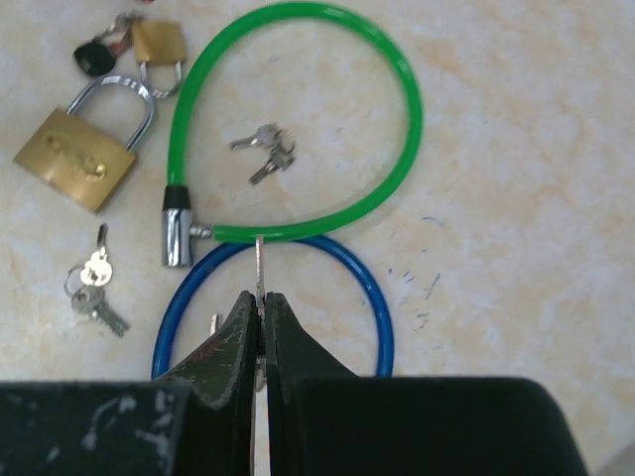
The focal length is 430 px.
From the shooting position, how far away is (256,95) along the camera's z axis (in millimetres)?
343

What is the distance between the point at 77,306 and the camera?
0.920ft

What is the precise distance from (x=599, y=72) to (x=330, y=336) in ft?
1.24

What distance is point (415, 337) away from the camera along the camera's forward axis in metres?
0.35

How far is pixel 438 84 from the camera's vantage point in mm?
392

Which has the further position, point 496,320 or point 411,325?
point 496,320

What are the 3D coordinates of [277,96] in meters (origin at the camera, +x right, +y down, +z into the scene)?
(-0.033, -0.115, 0.348)

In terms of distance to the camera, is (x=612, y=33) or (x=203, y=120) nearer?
(x=203, y=120)

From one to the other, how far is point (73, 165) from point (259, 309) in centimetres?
22.9

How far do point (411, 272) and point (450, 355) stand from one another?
2.94 inches

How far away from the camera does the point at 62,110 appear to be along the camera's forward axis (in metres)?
0.28

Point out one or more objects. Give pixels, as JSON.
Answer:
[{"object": "thin key", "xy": [259, 266]}, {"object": "green cable lock", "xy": [398, 89]}]

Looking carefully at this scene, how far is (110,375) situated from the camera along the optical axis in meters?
0.28

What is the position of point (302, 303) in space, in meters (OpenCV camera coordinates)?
(-0.012, 0.051, 0.329)

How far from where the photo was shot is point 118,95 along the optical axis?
31.2 cm

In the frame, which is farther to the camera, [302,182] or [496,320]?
[496,320]

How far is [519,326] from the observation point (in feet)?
1.24

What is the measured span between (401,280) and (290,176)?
0.12 metres
